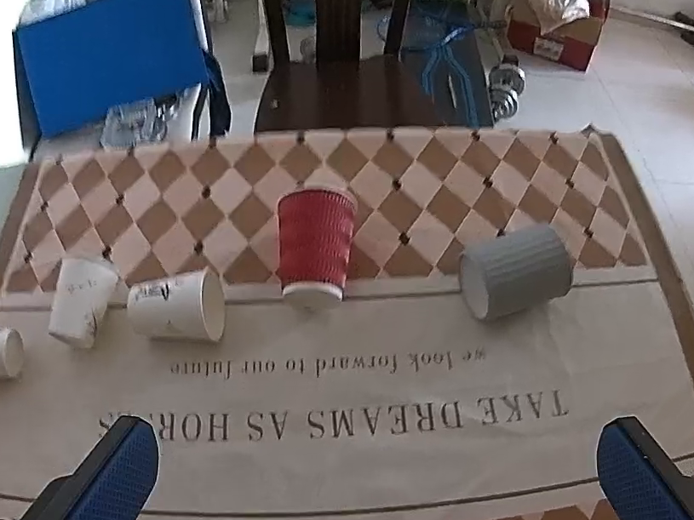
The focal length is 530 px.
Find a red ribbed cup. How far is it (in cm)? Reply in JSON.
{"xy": [318, 220], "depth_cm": 53.8}
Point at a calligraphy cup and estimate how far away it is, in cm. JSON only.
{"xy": [180, 308], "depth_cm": 49.0}
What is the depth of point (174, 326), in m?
0.49
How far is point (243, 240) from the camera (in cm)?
61.1
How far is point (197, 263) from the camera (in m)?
0.59
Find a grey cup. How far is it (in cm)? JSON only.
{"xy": [520, 270], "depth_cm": 52.0}
